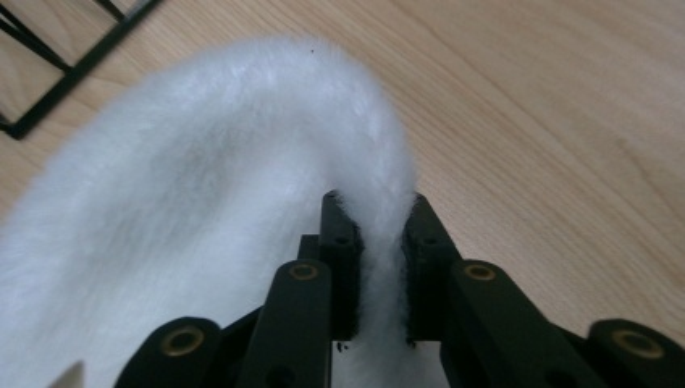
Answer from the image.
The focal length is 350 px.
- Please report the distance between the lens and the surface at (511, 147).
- 13.0 cm.
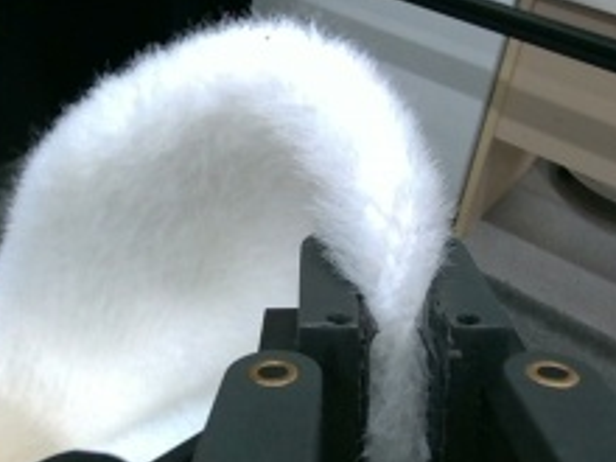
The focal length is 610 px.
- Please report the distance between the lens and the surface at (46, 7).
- 143.5 cm.
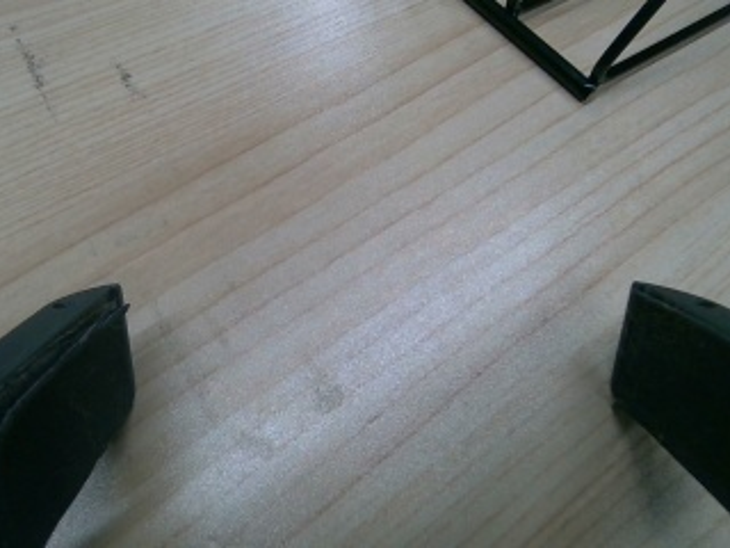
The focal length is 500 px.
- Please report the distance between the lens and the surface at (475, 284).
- 11.1 cm.
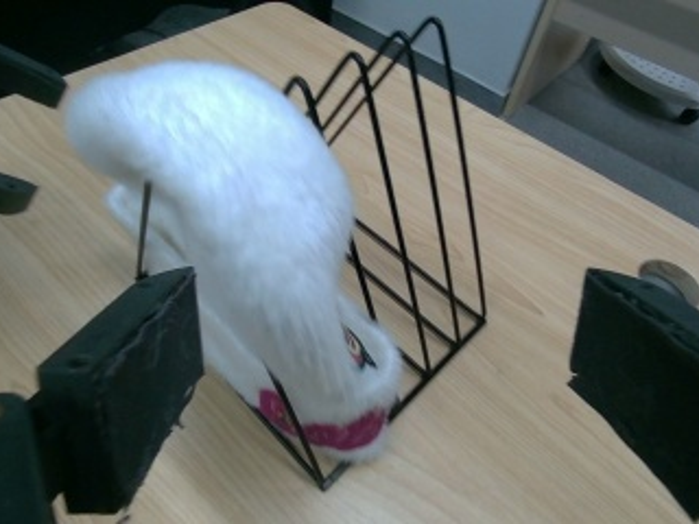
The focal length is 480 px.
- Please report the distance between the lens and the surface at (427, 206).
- 40.4 cm.
